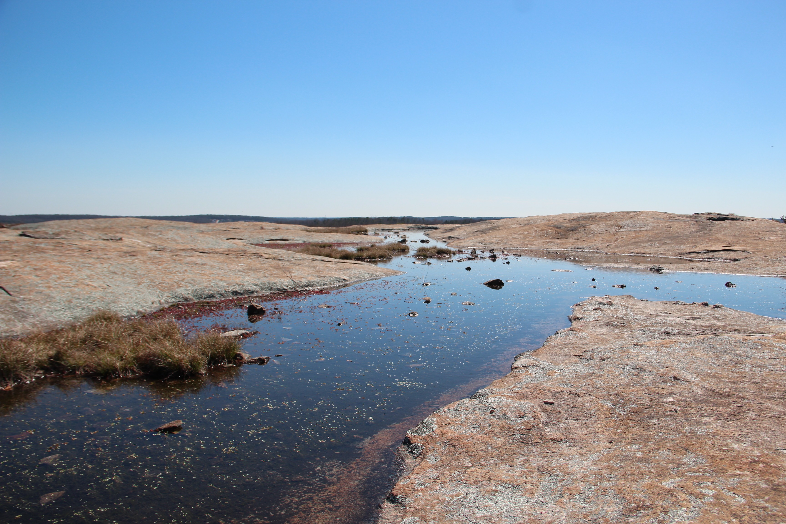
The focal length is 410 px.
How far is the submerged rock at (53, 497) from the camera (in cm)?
531.2
